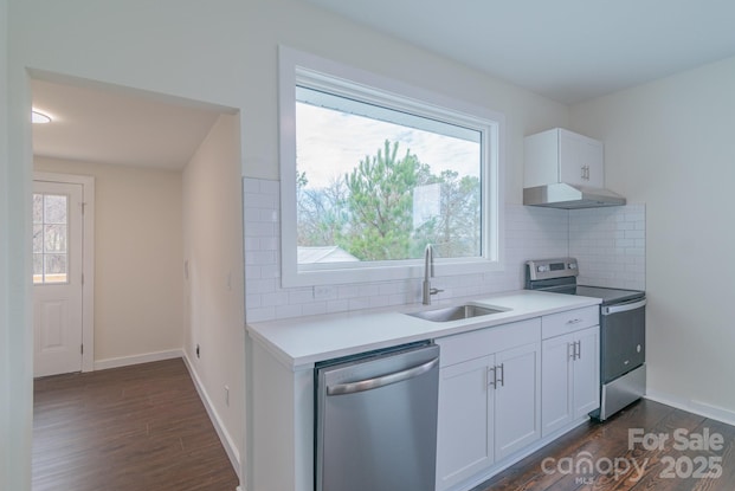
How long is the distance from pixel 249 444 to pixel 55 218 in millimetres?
3406

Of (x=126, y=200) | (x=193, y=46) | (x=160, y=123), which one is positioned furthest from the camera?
(x=126, y=200)

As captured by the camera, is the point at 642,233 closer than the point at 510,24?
No

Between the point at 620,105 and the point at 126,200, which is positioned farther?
the point at 126,200

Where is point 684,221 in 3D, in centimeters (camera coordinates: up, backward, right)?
(18, -273, 243)

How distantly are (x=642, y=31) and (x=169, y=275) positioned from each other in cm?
483

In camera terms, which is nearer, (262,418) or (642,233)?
(262,418)

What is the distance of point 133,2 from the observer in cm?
154

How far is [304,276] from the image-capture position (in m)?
1.98

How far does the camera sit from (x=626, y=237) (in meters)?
3.06

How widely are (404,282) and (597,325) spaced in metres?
1.44

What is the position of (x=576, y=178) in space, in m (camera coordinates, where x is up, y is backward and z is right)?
(0.56, -2.98, 1.74)

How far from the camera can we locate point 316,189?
2.21 meters

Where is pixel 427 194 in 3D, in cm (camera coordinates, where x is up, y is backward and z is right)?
(39, -274, 46)

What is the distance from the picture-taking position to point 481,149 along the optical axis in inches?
116

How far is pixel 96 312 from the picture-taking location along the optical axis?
12.9ft

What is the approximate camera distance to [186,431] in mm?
2552

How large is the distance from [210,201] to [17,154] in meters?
1.26

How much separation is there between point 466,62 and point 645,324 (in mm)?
2561

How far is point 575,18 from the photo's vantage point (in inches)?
81.6

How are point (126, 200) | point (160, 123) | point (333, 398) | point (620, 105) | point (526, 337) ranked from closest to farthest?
point (333, 398) < point (526, 337) < point (160, 123) < point (620, 105) < point (126, 200)

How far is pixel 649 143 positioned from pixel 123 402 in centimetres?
485

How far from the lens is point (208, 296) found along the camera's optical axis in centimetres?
277
